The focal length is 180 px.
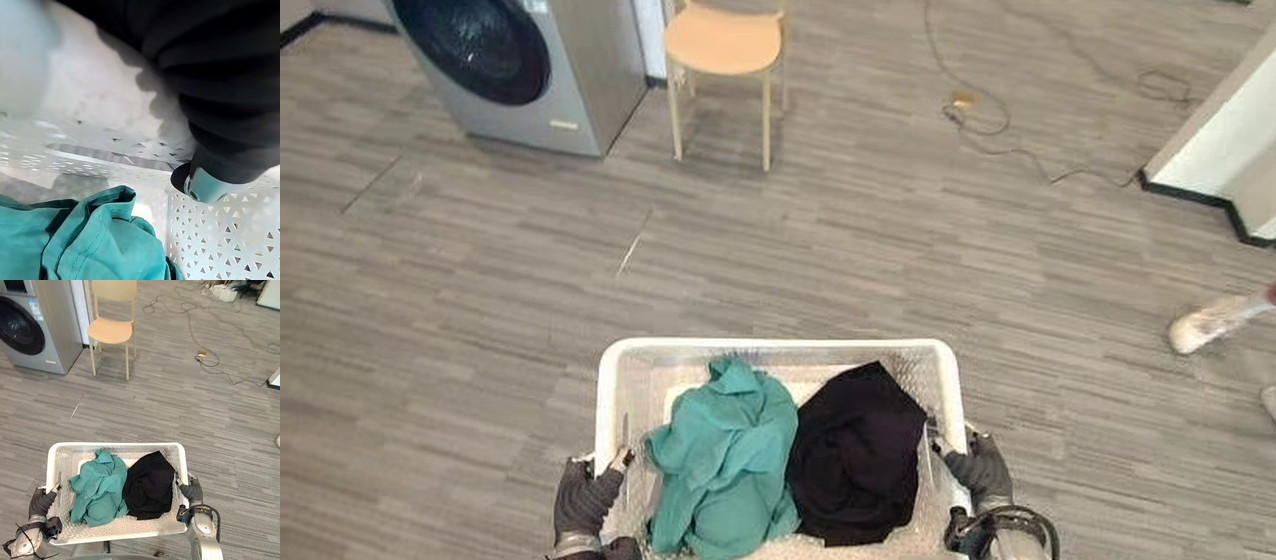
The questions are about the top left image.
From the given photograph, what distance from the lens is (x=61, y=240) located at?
0.143 meters

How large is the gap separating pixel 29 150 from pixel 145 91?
0.283 ft

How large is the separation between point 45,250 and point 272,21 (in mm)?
181

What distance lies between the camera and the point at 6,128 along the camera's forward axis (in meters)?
0.081

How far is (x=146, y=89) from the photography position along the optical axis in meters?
0.064

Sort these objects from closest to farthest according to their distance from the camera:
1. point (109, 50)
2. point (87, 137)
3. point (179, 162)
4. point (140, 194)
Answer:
point (109, 50)
point (87, 137)
point (179, 162)
point (140, 194)

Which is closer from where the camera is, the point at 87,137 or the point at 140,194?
the point at 87,137

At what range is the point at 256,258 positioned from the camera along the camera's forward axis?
0.142 metres

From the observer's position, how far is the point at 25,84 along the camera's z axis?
0.187ft

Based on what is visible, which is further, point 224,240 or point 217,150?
point 224,240

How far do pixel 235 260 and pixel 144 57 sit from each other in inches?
7.70

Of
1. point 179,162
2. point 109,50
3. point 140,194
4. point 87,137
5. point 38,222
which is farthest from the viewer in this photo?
point 140,194

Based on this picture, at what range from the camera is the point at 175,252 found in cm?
23.5

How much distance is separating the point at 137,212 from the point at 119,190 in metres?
0.072

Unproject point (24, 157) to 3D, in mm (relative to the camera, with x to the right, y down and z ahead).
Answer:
(-82, 13, 135)

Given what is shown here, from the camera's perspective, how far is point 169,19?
0.147 feet

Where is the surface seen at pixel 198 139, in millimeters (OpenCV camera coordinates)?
(24, 0, 70)

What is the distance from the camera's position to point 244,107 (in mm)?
51

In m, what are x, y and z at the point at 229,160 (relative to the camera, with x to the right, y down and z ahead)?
(0.035, 0.008, 0.065)

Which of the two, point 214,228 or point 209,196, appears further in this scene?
point 214,228

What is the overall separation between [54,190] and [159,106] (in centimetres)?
18.9

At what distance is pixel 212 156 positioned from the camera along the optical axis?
2.72 inches

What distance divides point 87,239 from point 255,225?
5.74 inches
